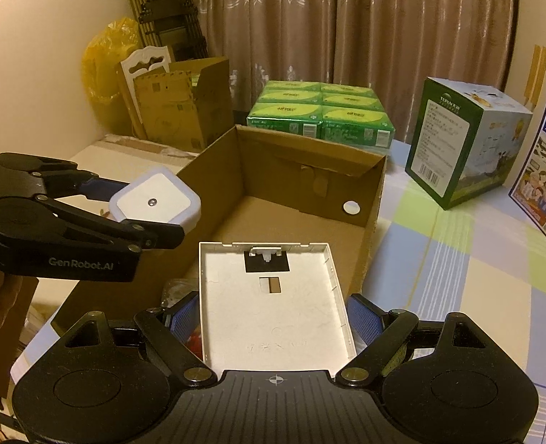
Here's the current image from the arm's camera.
Q: how far away is the spot at pixel 488,158 from the camera in this shot
(Unit: millimeters) A rough figure will do. Return JSON.
A: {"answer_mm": 358}
Q: how far away is the spot at pixel 258,49 from the camera in this shot
(Unit: millimeters) A rough figure will do. Return JSON.
A: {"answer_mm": 1390}
Q: how far away is the spot at pixel 447,184 from the camera in this shot
(Unit: millimeters) A rough figure will do. Return JSON.
A: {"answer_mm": 389}
Q: how far away is the spot at pixel 209,257 from the camera in this shot
(Unit: millimeters) A rough figure will do. Return JSON.
A: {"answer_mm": 140}
Q: how far away is the spot at pixel 323,3 from the camera in this shot
(Unit: millimeters) A rough figure will do. Return JSON.
A: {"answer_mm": 1027}
